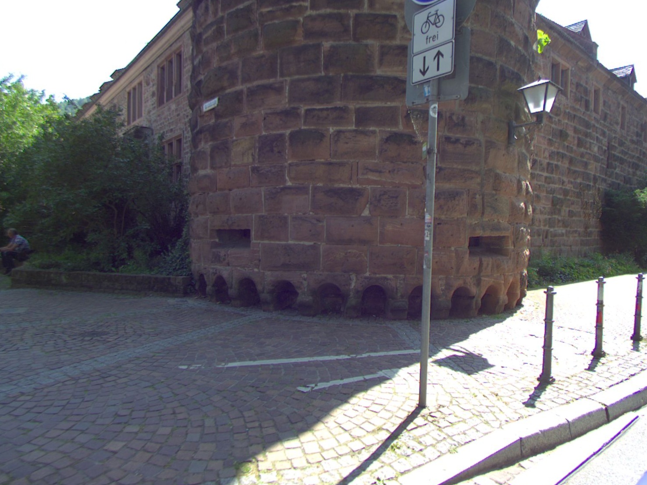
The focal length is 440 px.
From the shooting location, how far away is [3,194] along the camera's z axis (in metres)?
14.2

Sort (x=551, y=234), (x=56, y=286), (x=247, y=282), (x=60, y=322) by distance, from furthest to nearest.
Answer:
(x=551, y=234) → (x=56, y=286) → (x=247, y=282) → (x=60, y=322)

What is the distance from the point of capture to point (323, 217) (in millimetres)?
6719

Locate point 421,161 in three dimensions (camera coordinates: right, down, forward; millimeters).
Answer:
(1493, -1192, 6630)

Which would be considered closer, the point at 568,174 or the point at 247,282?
the point at 247,282

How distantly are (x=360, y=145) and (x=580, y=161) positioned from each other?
15.5 meters

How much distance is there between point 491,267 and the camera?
7152 mm

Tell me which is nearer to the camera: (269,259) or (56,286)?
(269,259)

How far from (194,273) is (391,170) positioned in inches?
173

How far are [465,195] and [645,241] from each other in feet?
59.2

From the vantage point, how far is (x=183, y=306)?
7.53m

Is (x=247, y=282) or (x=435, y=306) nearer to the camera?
(x=435, y=306)

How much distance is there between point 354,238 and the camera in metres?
6.57

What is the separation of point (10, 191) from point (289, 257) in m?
12.8

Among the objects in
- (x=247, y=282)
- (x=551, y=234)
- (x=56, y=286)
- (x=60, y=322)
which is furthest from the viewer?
(x=551, y=234)

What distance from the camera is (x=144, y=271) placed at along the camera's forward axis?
358 inches

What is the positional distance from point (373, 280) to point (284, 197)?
1.87 m

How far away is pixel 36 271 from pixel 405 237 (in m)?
7.74

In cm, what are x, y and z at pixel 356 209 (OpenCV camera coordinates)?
(50, -48, 660)

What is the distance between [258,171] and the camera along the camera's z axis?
7.04 metres

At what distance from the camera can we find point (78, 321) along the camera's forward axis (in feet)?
20.7

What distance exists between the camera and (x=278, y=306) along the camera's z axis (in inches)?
281

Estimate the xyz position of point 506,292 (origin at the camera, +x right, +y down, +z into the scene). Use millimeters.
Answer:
(3139, 820, 7477)
